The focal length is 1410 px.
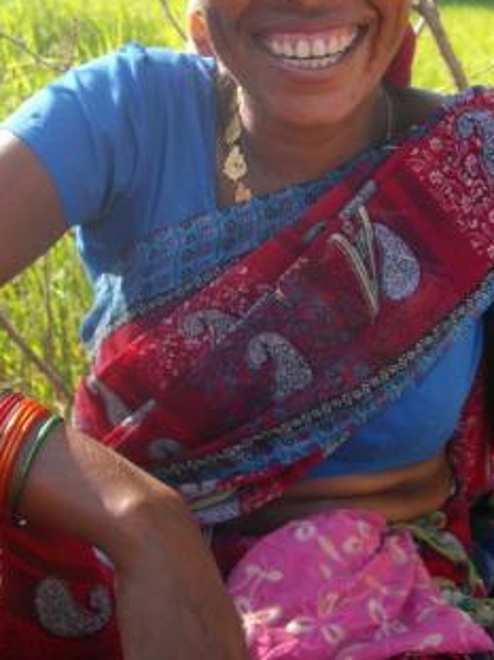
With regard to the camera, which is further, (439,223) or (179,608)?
(439,223)

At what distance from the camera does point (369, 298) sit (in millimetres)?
1765

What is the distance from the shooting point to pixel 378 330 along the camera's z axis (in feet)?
5.81

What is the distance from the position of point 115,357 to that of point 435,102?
56 centimetres

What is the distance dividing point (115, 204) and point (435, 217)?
0.44 m

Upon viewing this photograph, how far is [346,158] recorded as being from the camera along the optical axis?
6.40ft

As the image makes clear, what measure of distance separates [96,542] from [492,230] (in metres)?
0.67

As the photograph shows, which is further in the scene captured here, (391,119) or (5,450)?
(391,119)

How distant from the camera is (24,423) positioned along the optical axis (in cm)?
151

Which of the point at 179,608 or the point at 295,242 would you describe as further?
the point at 295,242

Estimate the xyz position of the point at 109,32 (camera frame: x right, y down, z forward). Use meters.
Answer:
(-0.63, -1.36, 6.42)

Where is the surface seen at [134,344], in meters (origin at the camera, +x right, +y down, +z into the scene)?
(-0.14, 0.02, 1.79)

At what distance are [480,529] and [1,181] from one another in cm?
94

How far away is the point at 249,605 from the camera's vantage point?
1.70 metres

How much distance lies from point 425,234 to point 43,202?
487 millimetres

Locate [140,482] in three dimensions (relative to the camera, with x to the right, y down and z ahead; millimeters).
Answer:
(-112, 161, 1500)

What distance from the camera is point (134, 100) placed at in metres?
1.87

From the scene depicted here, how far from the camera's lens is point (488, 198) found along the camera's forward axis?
1807mm

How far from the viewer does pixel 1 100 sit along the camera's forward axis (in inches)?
173

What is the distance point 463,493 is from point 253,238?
503 millimetres

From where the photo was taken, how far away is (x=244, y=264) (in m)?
1.77
